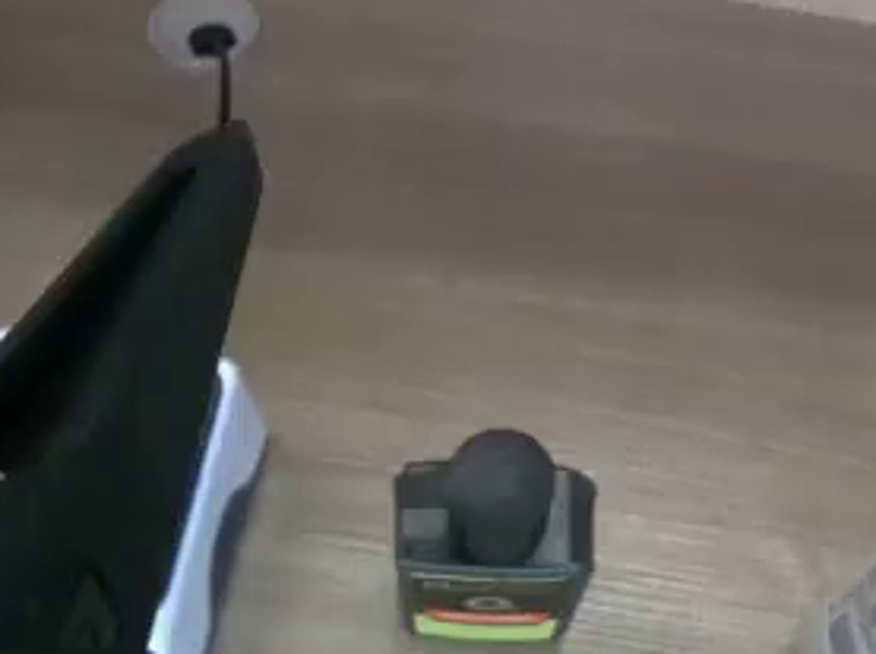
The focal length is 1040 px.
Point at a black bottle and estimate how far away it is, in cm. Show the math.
Pixel: (494, 507)
Edge pixels: (396, 535), (589, 535)
Span in the image = 589 - 396 = 193 px
Actual span: about 5.9 cm
Depth = focal length * actual span / span in the image = 1040 * 5.9 / 193 = 31.8 cm
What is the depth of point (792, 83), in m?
0.591
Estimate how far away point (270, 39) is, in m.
0.563
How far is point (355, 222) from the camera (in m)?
0.503
